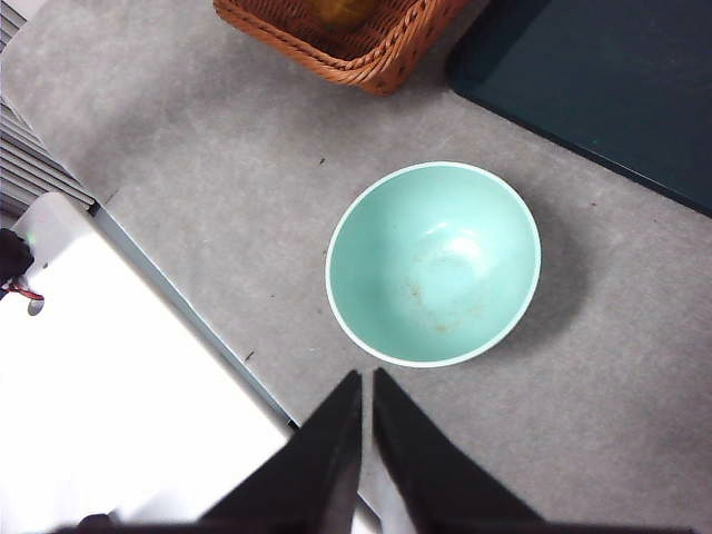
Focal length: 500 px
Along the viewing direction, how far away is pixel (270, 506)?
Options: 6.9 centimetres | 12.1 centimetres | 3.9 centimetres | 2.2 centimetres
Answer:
6.9 centimetres
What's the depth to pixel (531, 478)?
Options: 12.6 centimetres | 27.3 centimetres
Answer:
27.3 centimetres
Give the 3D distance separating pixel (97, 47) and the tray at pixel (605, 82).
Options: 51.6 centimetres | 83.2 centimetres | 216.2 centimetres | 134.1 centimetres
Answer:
51.6 centimetres
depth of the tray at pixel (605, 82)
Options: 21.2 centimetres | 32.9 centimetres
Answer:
32.9 centimetres
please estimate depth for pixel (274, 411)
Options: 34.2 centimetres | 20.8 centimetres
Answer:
34.2 centimetres
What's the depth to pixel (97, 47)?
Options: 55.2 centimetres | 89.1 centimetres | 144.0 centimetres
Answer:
55.2 centimetres
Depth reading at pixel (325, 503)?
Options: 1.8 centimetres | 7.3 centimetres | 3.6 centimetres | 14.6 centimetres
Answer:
7.3 centimetres
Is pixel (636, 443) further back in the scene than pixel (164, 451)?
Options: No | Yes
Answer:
No
